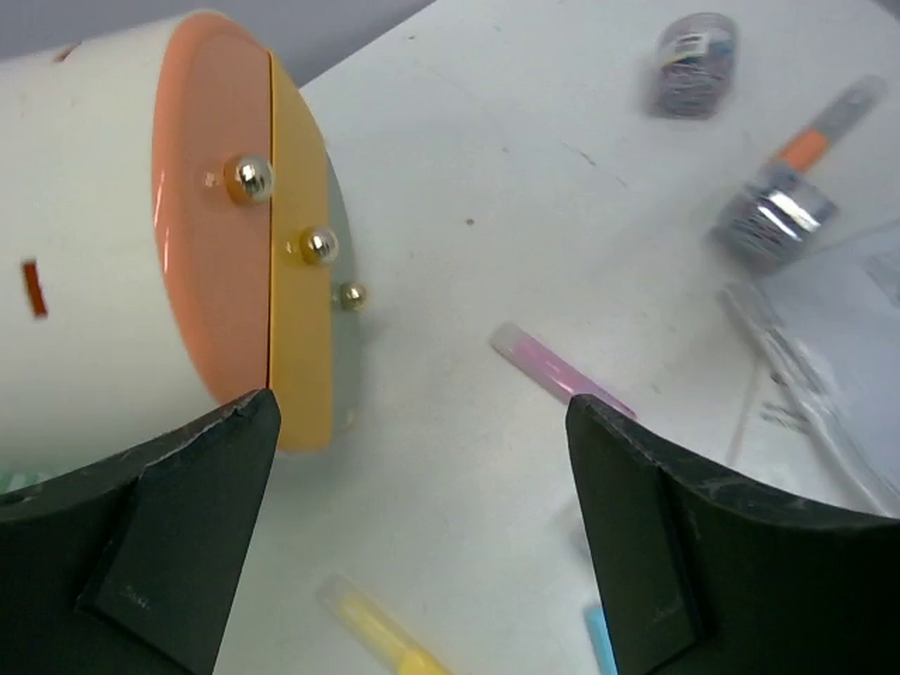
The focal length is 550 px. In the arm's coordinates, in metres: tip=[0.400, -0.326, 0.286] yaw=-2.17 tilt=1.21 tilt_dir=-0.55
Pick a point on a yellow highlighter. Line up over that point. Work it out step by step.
Yellow highlighter: pixel (342, 598)
Going straight down, the gripper lands at: (480, 483)
Offset right in the picture ≈ -0.097 m
Offset up in the picture ≈ -0.078 m
Picture right, in the arm's axes = (cos(yaw), sin(yaw)) = (cos(-2.17), sin(-2.17)) = (-0.564, -0.826)
Picture up, in the arm's axes = (-sin(yaw), cos(yaw)) = (0.826, -0.564)
Move = offset right × picture right + offset up × picture up = -0.097 × (-0.564, -0.826) + (-0.078) × (0.826, -0.564) = (-0.010, 0.124) m
Goal = tip + move = (0.400, -0.326) + (-0.010, 0.124) = (0.390, -0.202) m
Distance to move = √((-0.010)² + 0.124²) = 0.124 m
Lined up already (within 0.02 m)? 0.124 ≥ 0.02, so no
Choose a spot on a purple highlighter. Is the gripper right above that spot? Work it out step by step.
Purple highlighter: pixel (511, 341)
Going straight down, the gripper lands at: (480, 483)
Offset right in the picture ≈ 0.025 m
Offset up in the picture ≈ 0.105 m
Picture right, in the arm's axes = (cos(yaw), sin(yaw)) = (cos(-2.17), sin(-2.17)) = (-0.564, -0.826)
Picture up, in the arm's axes = (-sin(yaw), cos(yaw)) = (0.826, -0.564)
Move = offset right × picture right + offset up × picture up = 0.025 × (-0.564, -0.826) + 0.105 × (0.826, -0.564) = (0.073, -0.080) m
Goal = tip + move = (0.400, -0.326) + (0.073, -0.080) = (0.473, -0.406) m
Distance to move = √(0.073² + (-0.080)²) = 0.108 m
Lined up (within 0.02 m)? 0.108 ≥ 0.02, so no
